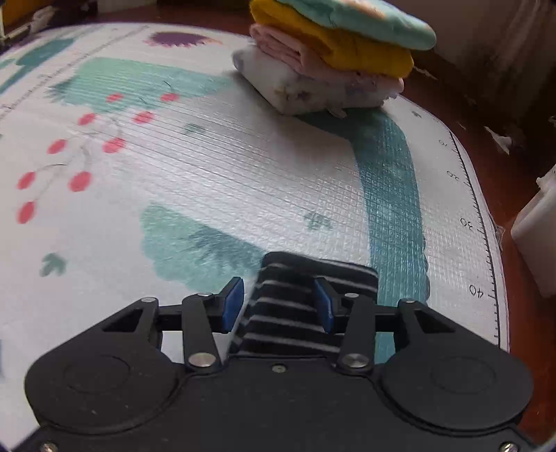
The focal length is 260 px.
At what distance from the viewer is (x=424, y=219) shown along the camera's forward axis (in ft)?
0.748

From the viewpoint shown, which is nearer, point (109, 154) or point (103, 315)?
point (103, 315)

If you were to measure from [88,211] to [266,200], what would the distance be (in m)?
0.138

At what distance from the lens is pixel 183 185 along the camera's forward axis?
185 mm

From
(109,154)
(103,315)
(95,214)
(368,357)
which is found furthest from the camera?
(109,154)

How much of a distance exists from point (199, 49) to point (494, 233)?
0.517 m

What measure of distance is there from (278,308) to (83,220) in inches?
5.91

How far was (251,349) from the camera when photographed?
125 mm

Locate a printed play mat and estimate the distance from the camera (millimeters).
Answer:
(215,181), 194 millimeters

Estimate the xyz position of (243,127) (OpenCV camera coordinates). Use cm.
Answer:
(-3.6, -9.8, 24.0)

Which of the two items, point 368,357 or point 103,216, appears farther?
point 103,216

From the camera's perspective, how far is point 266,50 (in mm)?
271

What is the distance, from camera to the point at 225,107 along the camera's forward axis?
252 millimetres

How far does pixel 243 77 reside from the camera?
303mm

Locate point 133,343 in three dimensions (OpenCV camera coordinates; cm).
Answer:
(-4.2, 3.3, 6.0)

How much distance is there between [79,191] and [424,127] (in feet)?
1.533

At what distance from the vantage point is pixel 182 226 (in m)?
0.166

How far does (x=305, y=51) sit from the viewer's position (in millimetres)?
234
